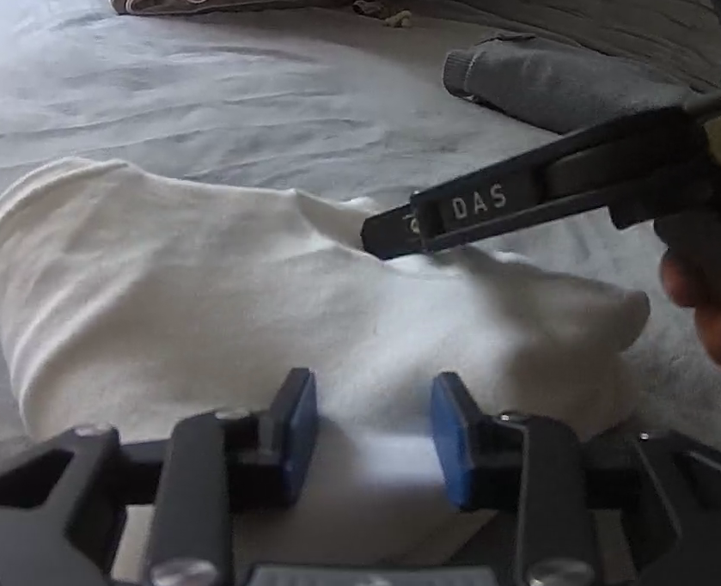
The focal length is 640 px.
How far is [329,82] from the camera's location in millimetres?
537

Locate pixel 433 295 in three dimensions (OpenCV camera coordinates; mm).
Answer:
(20, 1, 177)

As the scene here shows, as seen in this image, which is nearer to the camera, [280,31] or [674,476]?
[674,476]

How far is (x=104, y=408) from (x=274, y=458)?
5.8cm

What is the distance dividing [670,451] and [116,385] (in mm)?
118

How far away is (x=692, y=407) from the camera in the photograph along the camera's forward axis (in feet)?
0.73

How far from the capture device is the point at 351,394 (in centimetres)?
14.6

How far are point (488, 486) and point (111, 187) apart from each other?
0.15 meters

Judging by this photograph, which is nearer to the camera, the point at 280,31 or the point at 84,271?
the point at 84,271

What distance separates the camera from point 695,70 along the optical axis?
62.4 centimetres

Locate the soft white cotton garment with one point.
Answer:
[208, 285]

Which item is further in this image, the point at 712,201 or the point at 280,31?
the point at 280,31

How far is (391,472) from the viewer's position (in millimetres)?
130

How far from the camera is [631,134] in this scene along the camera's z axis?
0.13 metres

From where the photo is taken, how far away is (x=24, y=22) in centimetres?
72.1

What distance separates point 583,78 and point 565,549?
0.48 meters

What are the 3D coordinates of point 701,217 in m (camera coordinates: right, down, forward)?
(0.090, -0.018, 0.151)

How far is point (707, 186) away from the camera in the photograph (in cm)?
13.0
